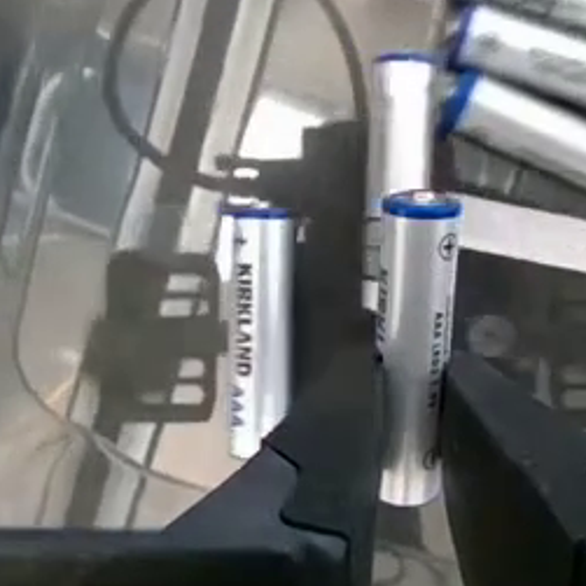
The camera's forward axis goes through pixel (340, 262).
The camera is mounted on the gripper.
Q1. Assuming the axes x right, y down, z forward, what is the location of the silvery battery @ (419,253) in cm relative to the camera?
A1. (1.0, -0.1, 9.6)

